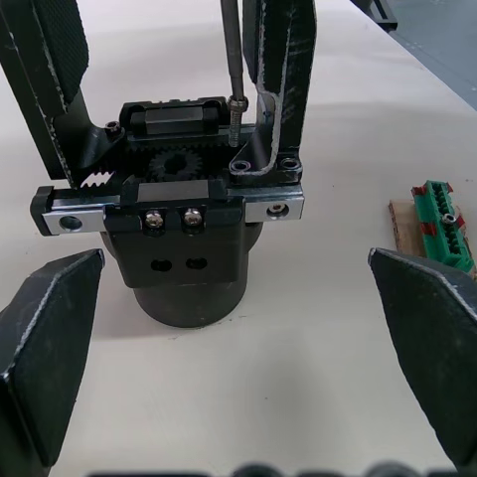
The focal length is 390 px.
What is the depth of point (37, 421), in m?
0.06
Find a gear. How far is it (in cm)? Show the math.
Pixel: (181, 164)
Edge pixels: (149, 166), (201, 163)
Apparent size = √((201 - 149)² + (166 - 163)²) = 52 px
Actual size ≈ 1.6 cm
Distance = focal length × actual size / apparent size = 390 × 1.6 / 52 = 12.0 cm
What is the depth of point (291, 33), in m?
0.08
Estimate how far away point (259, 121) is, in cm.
11.1
